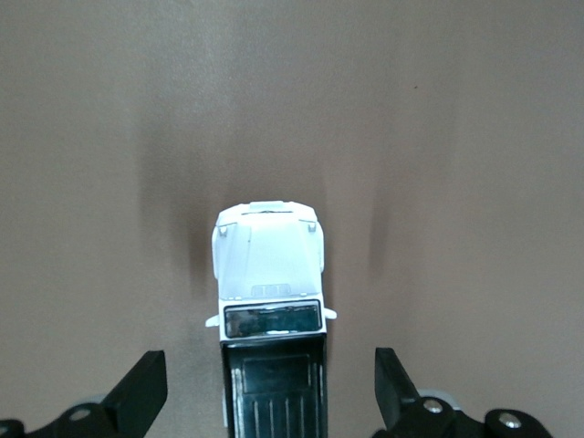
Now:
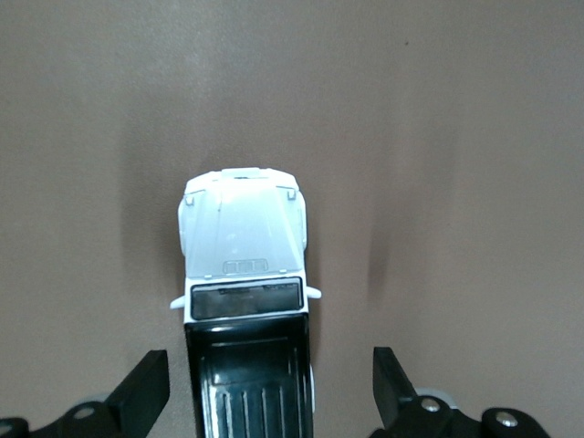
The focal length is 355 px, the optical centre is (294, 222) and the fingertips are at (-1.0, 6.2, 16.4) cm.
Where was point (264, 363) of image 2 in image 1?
[288, 376]
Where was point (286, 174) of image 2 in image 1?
[306, 207]
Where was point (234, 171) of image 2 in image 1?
[261, 204]
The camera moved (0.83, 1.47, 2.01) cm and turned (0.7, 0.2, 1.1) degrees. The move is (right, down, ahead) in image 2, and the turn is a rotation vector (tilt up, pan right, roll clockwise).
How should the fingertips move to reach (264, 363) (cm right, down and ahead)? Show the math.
Same point in image 1: (288, 376)
Lens distortion: small
Corrected for the turn = (288, 376) rotated by (-0.7, -0.2, -1.1) degrees = (290, 381)
Parallax in x = 290 - 264 = 26 px
Pixels from centre = 290 - 294 = -4 px
Depth = (focal length * move right - pixels from centre * move ahead) / parallax = (355 * 0.83 - (-4) * 2.01) / 26 = (294.65 - (-8.04)) / 26 = 302.69 / 26 = 11.6 cm
Right of the camera = (x - centre x) * depth / focal length = (264 - 294) * 11.6 / 355 = -1.0 cm
Down from the camera = (y - centre y) * depth / focal length = (363 - 222) * 11.6 / 355 = 4.6 cm
Offset = (right, down, depth) - fingertips = (-1.0, 4.6, 11.6) - (-1.0, 6.2, 16.4) = (0.0, -1.6, -4.8) cm
Between the fingers? no
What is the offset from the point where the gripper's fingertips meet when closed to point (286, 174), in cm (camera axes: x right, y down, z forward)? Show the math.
Same point in image 1: (306, 207)
Lens distortion: small
Corrected for the turn = (306, 207) rotated by (-0.7, -0.2, -1.1) degrees = (305, 211)
Parallax in y = 211 - 174 = 37 px
Pixels from centre = 211 - 222 = -11 px
Depth = (focal length * move down - pixels from centre * move ahead) / parallax = (355 * 1.47 - (-11) * 2.01) / 37 = (521.85 - (-22.11)) / 37 = 543.96 / 37 = 14.7 cm
Right of the camera = (x - centre x) * depth / focal length = (286 - 294) * 14.7 / 355 = -0.3 cm
Down from the camera = (y - centre y) * depth / focal length = (174 - 222) * 14.7 / 355 = -2.0 cm
Offset = (right, down, depth) - fingertips = (-0.3, -2.0, 14.7) - (-1.0, 6.2, 16.4) = (0.7, -8.2, -1.7) cm
Between the fingers? no
